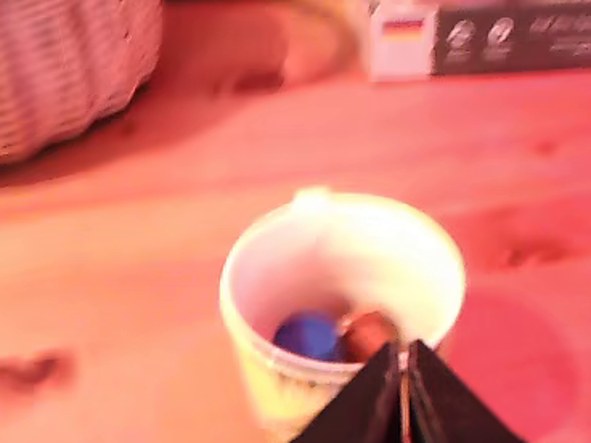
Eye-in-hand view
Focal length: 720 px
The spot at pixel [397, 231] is 7.3 cm above the table.
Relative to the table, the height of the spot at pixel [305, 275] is 4.8 cm.
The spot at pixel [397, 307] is 3.7 cm above the table.
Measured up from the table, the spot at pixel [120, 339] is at 0.0 cm.
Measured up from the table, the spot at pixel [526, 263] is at 0.0 cm.
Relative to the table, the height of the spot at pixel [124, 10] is 6.8 cm.
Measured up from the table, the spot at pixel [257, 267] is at 6.8 cm.
